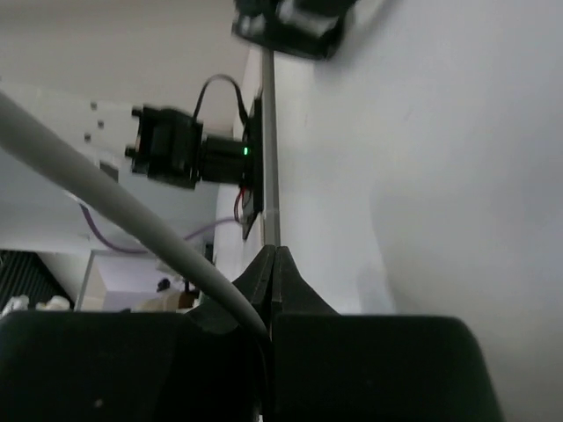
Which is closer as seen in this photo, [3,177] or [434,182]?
[434,182]

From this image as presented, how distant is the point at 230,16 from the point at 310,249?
51.8 centimetres

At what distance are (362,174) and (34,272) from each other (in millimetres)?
3911

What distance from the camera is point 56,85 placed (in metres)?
0.679

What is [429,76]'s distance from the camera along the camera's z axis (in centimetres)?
12.6

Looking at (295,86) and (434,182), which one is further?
(295,86)

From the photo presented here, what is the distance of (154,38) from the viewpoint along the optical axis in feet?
2.008

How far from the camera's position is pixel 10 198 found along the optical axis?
2.349m

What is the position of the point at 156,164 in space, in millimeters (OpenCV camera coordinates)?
(-149, -49, 385)

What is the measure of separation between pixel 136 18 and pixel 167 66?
0.097m

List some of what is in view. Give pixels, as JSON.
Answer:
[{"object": "cable", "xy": [133, 212]}]

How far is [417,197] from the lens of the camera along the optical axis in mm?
126

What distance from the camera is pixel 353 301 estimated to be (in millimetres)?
164

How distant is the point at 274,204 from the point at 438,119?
0.229m

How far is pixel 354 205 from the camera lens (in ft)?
0.572

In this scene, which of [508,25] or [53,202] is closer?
[508,25]

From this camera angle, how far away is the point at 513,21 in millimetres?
93

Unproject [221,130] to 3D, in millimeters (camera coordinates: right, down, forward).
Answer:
(-158, -181, 802)
